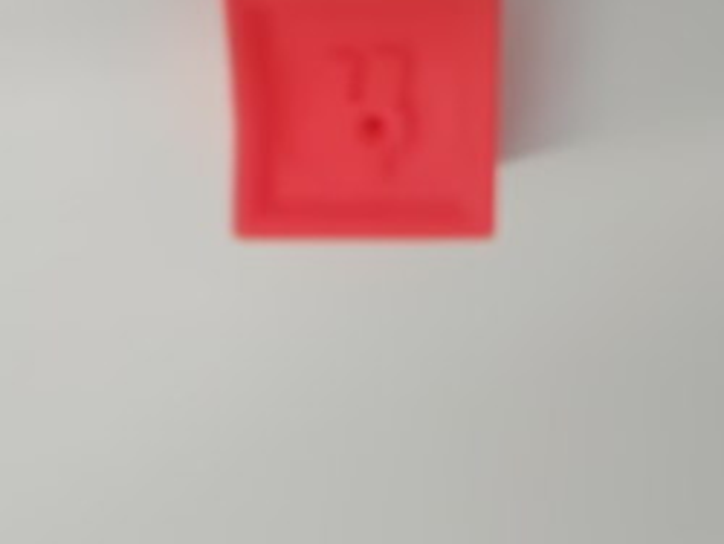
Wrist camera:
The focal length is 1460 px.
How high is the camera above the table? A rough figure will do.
The camera is at 34 centimetres.

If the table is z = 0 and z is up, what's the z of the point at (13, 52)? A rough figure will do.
It's 0 centimetres up.

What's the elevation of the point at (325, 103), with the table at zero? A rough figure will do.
Its height is 5 centimetres.

